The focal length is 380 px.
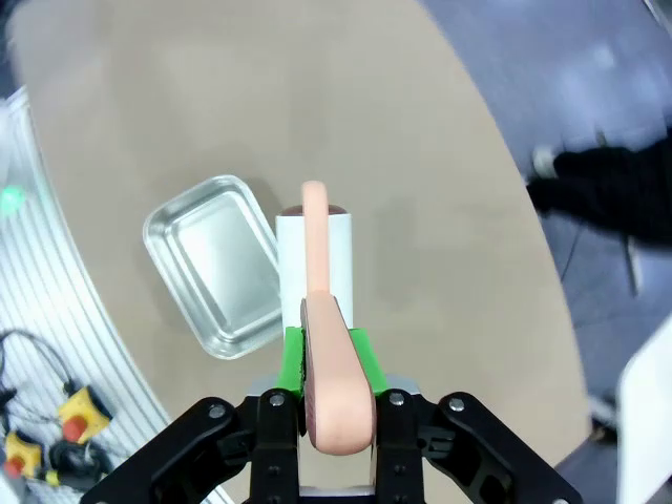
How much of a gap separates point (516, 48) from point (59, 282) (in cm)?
178.6

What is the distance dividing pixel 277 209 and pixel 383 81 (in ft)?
0.73

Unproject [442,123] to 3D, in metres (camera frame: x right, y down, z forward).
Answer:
(0.143, -0.185, 0.481)

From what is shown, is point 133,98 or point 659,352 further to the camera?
point 659,352

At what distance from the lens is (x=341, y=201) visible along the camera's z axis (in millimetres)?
467

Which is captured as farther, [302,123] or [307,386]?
[302,123]

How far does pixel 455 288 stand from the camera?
497 mm

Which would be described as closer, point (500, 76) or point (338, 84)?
point (338, 84)

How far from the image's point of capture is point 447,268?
1.619 ft

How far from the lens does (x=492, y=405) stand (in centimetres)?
52.1

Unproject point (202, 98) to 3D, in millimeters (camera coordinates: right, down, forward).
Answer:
(-172, -206, 435)

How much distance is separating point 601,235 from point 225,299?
1.72 metres

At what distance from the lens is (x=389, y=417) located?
0.325 ft

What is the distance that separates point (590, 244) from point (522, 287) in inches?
51.68

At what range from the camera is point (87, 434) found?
51.0 cm

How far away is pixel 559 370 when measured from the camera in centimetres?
53.7

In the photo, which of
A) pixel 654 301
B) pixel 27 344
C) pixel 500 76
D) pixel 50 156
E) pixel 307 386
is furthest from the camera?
pixel 654 301

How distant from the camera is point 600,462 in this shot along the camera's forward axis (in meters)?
1.63

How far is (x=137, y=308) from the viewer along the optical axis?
0.44 m

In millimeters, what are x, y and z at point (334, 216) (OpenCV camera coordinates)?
(-1, -22, 198)

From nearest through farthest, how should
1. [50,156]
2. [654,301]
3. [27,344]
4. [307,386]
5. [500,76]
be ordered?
[307,386] → [50,156] → [27,344] → [500,76] → [654,301]

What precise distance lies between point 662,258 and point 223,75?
7.405 ft

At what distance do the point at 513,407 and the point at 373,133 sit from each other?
0.47 m
